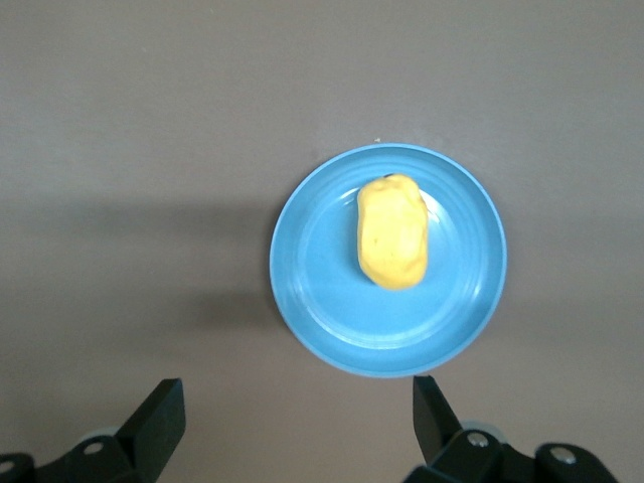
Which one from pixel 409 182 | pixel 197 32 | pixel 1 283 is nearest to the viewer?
pixel 409 182

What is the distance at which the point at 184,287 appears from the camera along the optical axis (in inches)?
13.65

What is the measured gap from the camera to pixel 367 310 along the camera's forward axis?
0.34 meters

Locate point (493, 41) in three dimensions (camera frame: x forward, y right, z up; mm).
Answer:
(324, 142, 169)

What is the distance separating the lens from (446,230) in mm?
334

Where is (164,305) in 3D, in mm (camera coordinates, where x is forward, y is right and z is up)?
(349, -144, -56)

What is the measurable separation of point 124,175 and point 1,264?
0.452ft

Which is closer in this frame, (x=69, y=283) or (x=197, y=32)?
(x=197, y=32)

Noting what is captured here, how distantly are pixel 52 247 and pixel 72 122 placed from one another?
110 millimetres

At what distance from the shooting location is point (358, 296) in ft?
1.12

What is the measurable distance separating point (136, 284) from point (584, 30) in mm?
442

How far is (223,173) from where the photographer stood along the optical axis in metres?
0.34

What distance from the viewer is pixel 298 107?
1.078 feet

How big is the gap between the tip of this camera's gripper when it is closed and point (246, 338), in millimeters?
201

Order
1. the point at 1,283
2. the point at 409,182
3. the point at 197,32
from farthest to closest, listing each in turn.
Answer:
the point at 1,283 → the point at 197,32 → the point at 409,182

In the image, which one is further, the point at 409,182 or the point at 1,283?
the point at 1,283

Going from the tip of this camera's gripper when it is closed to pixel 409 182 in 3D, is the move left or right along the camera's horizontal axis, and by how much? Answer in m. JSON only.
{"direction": "right", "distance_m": 0.075}

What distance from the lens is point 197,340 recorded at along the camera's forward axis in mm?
353

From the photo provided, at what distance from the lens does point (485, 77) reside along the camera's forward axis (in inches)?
12.87

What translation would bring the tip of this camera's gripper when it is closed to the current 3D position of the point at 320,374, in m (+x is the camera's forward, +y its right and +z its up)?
(0.194, 0.007, -0.062)

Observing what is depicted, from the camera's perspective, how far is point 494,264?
12.93 inches

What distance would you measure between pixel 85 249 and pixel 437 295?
0.31 metres

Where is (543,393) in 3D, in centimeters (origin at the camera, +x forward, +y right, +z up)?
(36.3, 20.6, -14.2)

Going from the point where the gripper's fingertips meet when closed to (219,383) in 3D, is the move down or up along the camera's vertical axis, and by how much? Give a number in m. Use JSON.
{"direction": "down", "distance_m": 0.070}

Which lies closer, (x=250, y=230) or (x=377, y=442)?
(x=250, y=230)

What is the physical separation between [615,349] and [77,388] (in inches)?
19.70

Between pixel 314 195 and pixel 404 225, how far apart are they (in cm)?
8.1
